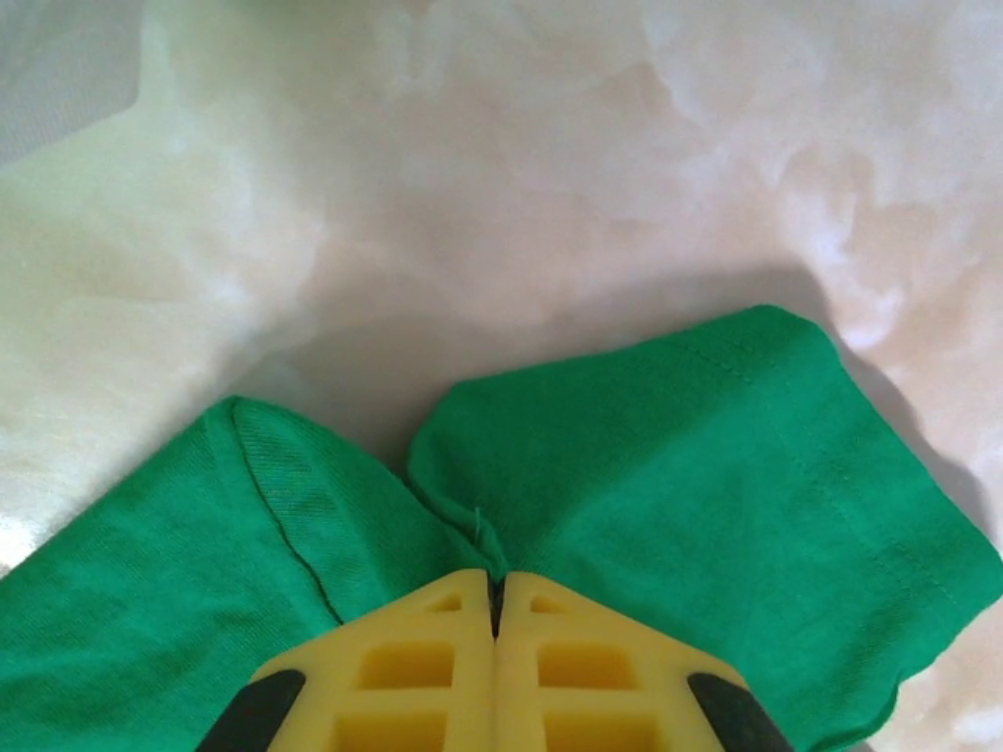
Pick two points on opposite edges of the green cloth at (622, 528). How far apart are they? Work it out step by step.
Actual span ≈ 21.5 cm
Opposite edges: (64, 530), (973, 528)
Span in pixels = √((973 - 64)² + (530 - 528)²) = 909 px
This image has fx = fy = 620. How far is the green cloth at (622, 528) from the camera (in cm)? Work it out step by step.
Depth = focal length × actual span / span in pixels = 620 × 21.5 / 909 = 14.7 cm
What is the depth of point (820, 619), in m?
0.16
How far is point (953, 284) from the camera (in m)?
0.15
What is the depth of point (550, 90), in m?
0.12
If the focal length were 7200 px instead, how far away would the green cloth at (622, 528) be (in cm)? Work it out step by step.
Depth = focal length × actual span / span in pixels = 7200 × 21.5 / 909 = 170.3 cm
